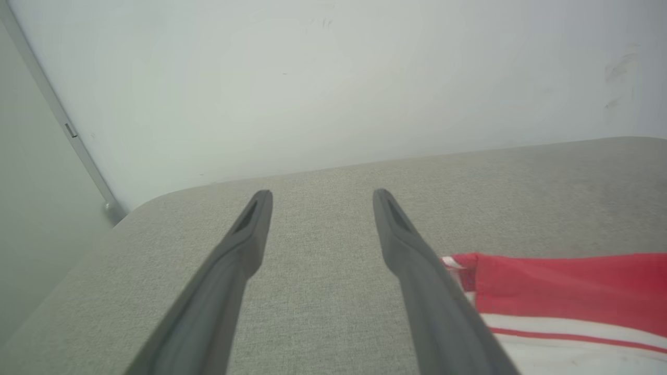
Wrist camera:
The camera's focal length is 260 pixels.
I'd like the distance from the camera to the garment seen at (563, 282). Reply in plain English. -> About 8.2 inches.
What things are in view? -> In view are a pair of grey gripper fingers, a grey textured surface, a red and white cloth, and pale upright surfaces behind.
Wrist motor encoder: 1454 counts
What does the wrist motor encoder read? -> The wrist motor encoder reads 1454 counts.
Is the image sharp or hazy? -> The image looks slightly hazy and soft, with low contrast.
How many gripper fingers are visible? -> Two gripper fingers are visible.
